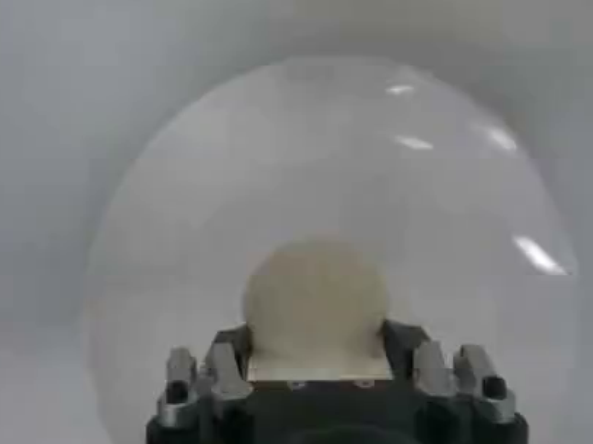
**What distance separates the spot at column 6, row 302 from the camera? Tell me briefly.**
The z-distance from the camera to the spot at column 6, row 302 is 26.8 centimeters.

**What distance separates the plate at column 163, row 227 from the camera? Tell me briefly.**
The z-distance from the camera to the plate at column 163, row 227 is 27.5 centimeters.

**What distance separates the spot at column 475, row 205 from the camera? Tell me briefly.**
The z-distance from the camera to the spot at column 475, row 205 is 31.4 centimeters.

**What distance separates the spot at column 548, row 44 from the camera? Tell me briefly.**
The z-distance from the camera to the spot at column 548, row 44 is 33.5 centimeters.

**What distance separates the spot at column 579, row 79 from the camera? Tell me briefly.**
The z-distance from the camera to the spot at column 579, row 79 is 33.9 centimeters.

**What distance separates the spot at column 57, row 9 from the camera? Tell me briefly.**
The z-distance from the camera to the spot at column 57, row 9 is 27.4 centimeters.

